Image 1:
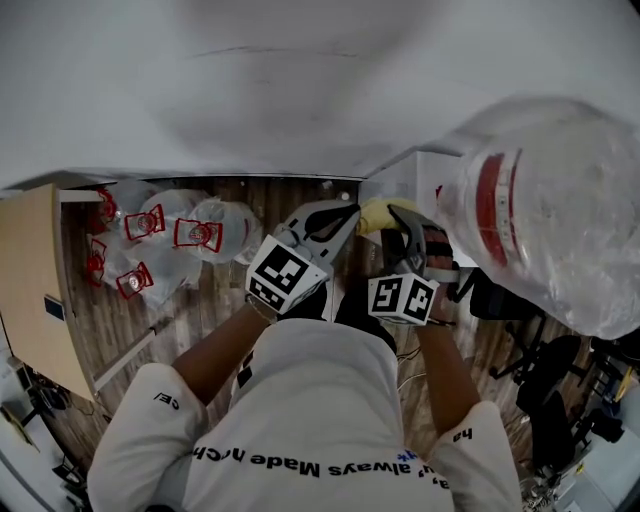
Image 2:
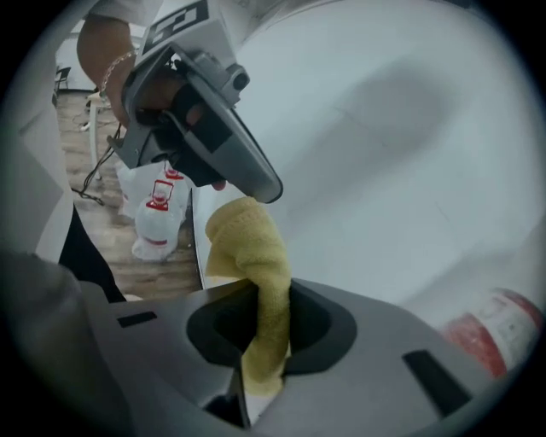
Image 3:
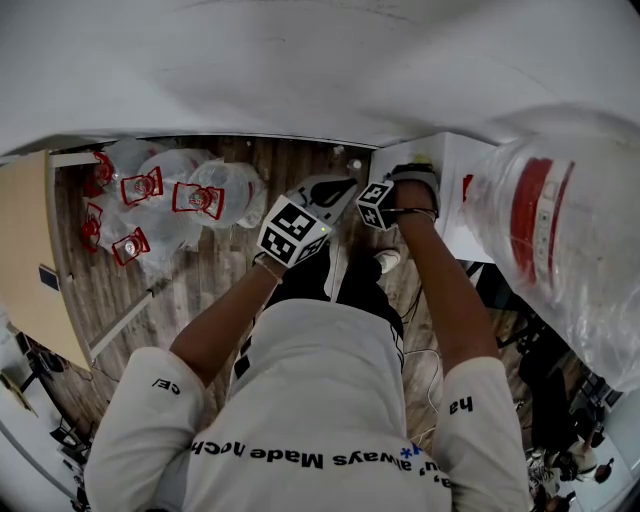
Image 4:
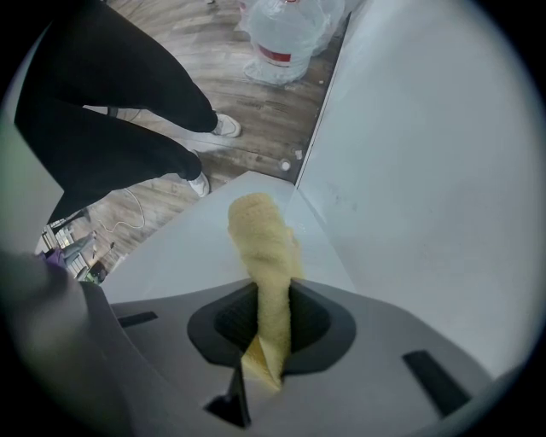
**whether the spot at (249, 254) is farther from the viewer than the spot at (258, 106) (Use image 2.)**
No.

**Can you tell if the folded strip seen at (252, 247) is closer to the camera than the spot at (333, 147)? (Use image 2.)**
Yes.

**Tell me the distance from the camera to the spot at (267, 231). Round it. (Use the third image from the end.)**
3 inches.

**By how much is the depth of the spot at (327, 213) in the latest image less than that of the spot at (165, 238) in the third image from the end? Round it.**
12 inches.

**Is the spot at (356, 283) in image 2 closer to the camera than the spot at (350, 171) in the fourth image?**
Yes.

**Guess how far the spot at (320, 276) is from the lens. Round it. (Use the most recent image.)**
6 inches.

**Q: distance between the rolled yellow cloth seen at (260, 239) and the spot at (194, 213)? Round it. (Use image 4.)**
6 inches.

